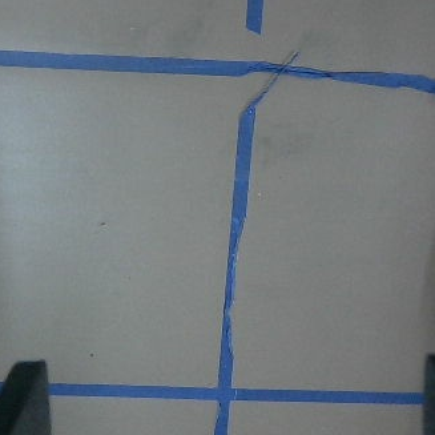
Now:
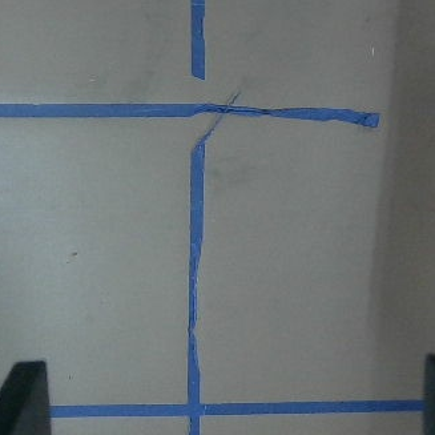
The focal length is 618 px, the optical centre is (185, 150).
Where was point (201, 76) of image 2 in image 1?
[257, 30]
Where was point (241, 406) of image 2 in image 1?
[276, 393]
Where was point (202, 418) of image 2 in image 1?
[233, 403]
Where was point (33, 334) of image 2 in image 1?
[54, 308]
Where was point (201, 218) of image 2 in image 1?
[246, 191]
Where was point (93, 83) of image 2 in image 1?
[133, 32]
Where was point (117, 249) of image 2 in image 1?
[151, 221]
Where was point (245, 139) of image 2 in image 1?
[302, 104]
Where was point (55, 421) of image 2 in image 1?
[74, 399]
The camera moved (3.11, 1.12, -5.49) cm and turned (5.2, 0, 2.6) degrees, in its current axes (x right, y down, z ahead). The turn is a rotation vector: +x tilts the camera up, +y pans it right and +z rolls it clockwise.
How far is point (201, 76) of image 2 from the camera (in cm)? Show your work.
Same point in image 1: (257, 30)
Lens distortion: small
With the camera's turn undone = (257, 30) rotated by (-5.2, 0, -2.6) degrees = (252, 84)
Disparity in x = 252 - 201 = 51 px
Pixels from centre = 252 - 185 = 67 px
Depth = (focal length * move right - pixels from centre * move ahead) / disparity = (618 * 3.11 - 67 * (-5.49)) / 51 = (1921.98 - (-367.83)) / 51 = 2289.81 / 51 = 44.9 cm
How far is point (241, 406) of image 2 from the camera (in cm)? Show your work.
Same point in image 1: (276, 393)
Lens distortion: small
With the camera's turn undone = (276, 393) rotated by (-5.2, 0, -2.6) degrees = (292, 456)
Disparity in x = 292 - 241 = 51 px
Pixels from centre = 292 - 185 = 107 px
Depth = (focal length * move right - pixels from centre * move ahead) / disparity = (618 * 3.11 - 107 * (-5.49)) / 51 = (1921.98 - (-587.43)) / 51 = 2509.41 / 51 = 49.2 cm
